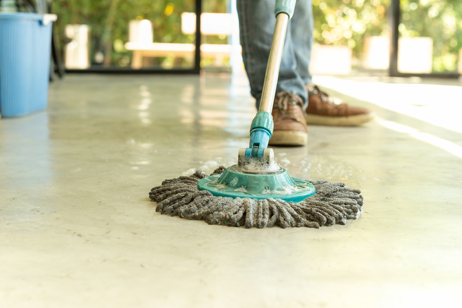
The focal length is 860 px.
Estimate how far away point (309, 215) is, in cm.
129.0
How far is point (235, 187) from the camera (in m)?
1.351
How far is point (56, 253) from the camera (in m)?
1.170
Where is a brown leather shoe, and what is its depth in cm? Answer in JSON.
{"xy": [333, 110], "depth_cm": 229.9}
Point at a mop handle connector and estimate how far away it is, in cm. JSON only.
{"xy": [260, 132], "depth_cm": 137.0}
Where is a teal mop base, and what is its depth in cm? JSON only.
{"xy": [257, 185], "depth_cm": 133.4}
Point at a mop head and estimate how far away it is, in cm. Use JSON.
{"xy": [257, 210], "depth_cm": 128.1}
